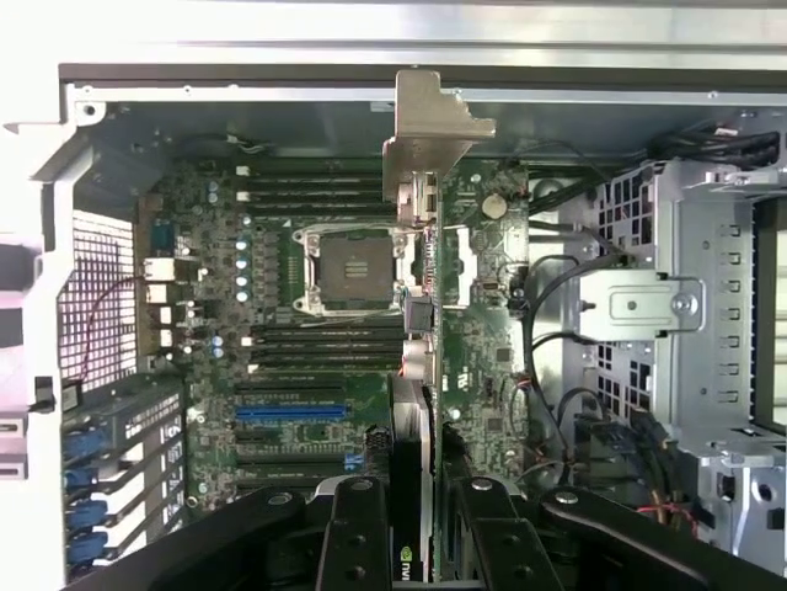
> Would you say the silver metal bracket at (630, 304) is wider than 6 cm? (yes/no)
No.
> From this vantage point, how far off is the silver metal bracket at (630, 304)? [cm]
I'd estimate 32.5 cm.
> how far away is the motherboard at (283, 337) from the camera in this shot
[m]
0.395 m from the camera.
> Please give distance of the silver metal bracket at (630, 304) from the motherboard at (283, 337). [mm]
My estimate is 260 mm.
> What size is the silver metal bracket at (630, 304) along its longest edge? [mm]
Around 84 mm, longest side.
